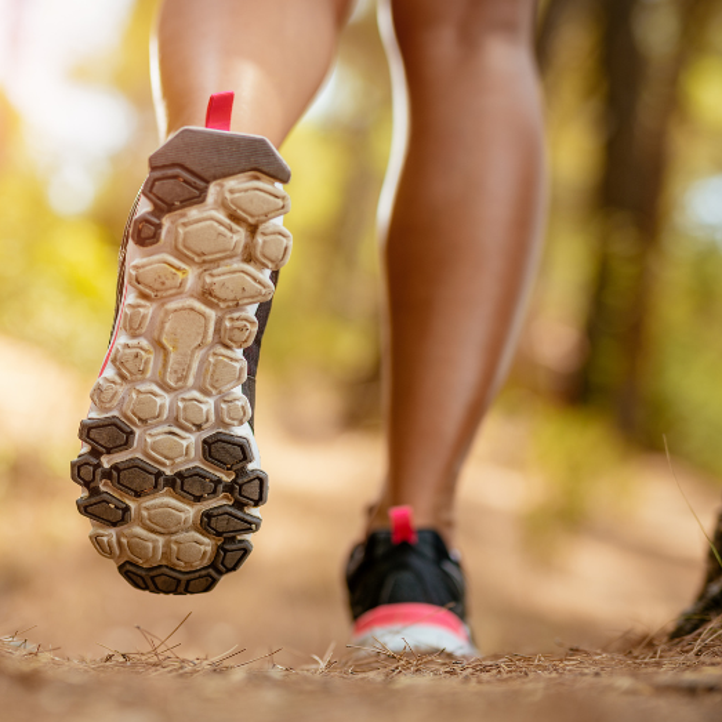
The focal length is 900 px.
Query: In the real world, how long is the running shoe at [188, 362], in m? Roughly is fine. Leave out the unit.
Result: 0.25
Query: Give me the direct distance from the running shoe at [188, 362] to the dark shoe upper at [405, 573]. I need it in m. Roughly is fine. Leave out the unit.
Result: 0.22
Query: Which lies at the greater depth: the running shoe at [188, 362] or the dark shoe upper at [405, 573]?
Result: dark shoe upper
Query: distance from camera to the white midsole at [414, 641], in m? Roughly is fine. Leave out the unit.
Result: 0.53
